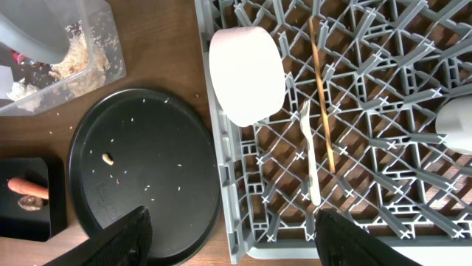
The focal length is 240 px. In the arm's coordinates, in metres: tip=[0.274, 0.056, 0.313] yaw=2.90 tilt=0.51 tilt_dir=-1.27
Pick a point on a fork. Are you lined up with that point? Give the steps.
Fork: at (315, 196)
Where the gripper would land: (287, 154)
Gap right in the image ≈ 0.044 m
Gap up in the image ≈ -0.061 m
Image right, in the arm's axes = (cos(yaw), sin(yaw)) = (cos(2.90), sin(2.90)) = (-0.971, 0.239)
Image up, in the arm's axes = (-sin(yaw), cos(yaw)) = (-0.239, -0.971)
Move = gap right · image right + gap up · image up = 0.044 · (-0.971, 0.239) + (-0.061) · (-0.239, -0.971) = (-0.028, 0.070) m
Goal = tip + move = (0.274, 0.056) + (-0.028, 0.070) = (0.246, 0.126) m
Length of the move = √((-0.028)² + 0.070²) = 0.075 m
Lined up (within 0.02 m)? 0.075 ≥ 0.02, so no
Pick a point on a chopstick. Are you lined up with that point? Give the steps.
Chopstick: at (310, 21)
Where the gripper would land: (287, 154)
Gap right in the image ≈ 0.037 m
Gap up in the image ≈ 0.212 m
Image right, in the arm's axes = (cos(yaw), sin(yaw)) = (cos(2.90), sin(2.90)) = (-0.971, 0.239)
Image up, in the arm's axes = (-sin(yaw), cos(yaw)) = (-0.239, -0.971)
Move = gap right · image right + gap up · image up = 0.037 · (-0.971, 0.239) + 0.212 · (-0.239, -0.971) = (-0.087, -0.197) m
Goal = tip + move = (0.274, 0.056) + (-0.087, -0.197) = (0.187, -0.141) m
Length of the move = √((-0.087)² + (-0.197)²) = 0.215 m
Lined up (within 0.02 m)? 0.215 ≥ 0.02, so no
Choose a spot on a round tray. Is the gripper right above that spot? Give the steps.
Round tray: at (141, 126)
Where the gripper would land: (287, 154)
Gap right in the image ≈ -0.287 m
Gap up in the image ≈ 0.048 m
Image right, in the arm's axes = (cos(yaw), sin(yaw)) = (cos(2.90), sin(2.90)) = (-0.971, 0.239)
Image up, in the arm's axes = (-sin(yaw), cos(yaw)) = (-0.239, -0.971)
Move = gap right · image right + gap up · image up = -0.287 · (-0.971, 0.239) + 0.048 · (-0.239, -0.971) = (0.267, -0.115) m
Goal = tip + move = (0.274, 0.056) + (0.267, -0.115) = (0.541, -0.059) m
Length of the move = √(0.267² + (-0.115)²) = 0.291 m
Lined up (within 0.02 m)? 0.291 ≥ 0.02, so no
